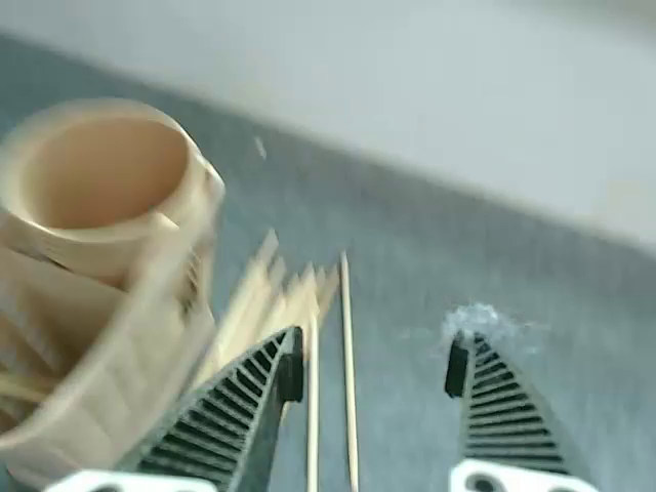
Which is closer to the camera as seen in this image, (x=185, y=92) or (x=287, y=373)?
(x=287, y=373)

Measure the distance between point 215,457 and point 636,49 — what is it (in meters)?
0.447

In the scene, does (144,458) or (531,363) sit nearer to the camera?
(144,458)

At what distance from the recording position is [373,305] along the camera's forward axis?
0.371m

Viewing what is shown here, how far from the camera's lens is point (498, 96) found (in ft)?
1.449

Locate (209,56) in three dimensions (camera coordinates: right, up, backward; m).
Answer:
(-0.138, 0.199, -0.487)

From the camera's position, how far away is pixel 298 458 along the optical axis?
30.7cm

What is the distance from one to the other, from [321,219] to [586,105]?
267 mm

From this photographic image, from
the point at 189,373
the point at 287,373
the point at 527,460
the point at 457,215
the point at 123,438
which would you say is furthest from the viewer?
the point at 457,215

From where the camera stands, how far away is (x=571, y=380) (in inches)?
14.29

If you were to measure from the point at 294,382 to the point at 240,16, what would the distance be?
0.426 m

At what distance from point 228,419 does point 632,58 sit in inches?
17.35

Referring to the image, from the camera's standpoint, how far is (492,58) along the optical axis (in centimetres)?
41.7

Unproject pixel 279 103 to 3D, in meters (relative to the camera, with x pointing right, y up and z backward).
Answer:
(-0.067, 0.156, -0.504)

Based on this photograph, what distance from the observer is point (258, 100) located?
50.2 cm

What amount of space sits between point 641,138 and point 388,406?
350 mm

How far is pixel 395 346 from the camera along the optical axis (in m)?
0.353

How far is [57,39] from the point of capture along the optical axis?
19.97 inches

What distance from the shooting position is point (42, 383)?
296 millimetres

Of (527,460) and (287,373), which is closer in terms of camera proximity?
(527,460)

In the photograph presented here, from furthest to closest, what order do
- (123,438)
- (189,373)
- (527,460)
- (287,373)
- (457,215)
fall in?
(457,215)
(189,373)
(123,438)
(287,373)
(527,460)

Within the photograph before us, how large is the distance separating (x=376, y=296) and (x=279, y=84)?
0.258 meters

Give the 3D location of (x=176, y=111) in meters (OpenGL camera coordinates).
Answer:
(-0.164, 0.135, -0.464)
